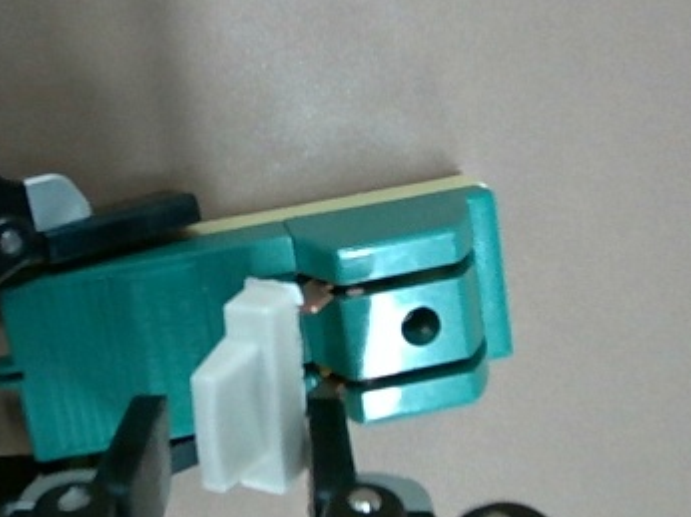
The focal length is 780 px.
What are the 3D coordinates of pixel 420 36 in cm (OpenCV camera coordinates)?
(2.0, -5.9, 20.3)

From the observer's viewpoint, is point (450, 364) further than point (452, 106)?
No

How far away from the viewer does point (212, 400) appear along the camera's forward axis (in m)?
0.146

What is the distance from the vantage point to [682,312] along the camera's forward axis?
0.780 feet

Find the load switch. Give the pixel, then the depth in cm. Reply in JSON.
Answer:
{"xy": [404, 318], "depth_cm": 17.4}

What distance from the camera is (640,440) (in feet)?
0.801

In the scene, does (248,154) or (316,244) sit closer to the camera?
(316,244)

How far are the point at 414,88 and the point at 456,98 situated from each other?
0.040 ft

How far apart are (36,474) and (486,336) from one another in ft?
0.373

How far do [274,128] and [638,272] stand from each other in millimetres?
114

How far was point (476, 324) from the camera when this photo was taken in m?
0.177

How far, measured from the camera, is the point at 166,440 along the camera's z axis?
0.163 m

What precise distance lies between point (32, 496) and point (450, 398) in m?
0.089

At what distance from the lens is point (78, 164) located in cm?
19.2

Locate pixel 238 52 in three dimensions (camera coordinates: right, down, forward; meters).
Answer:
(-0.028, -0.053, 0.194)

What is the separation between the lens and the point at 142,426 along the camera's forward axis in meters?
0.150

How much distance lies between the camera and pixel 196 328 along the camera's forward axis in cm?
17.7

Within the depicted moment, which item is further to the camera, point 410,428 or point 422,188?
point 410,428
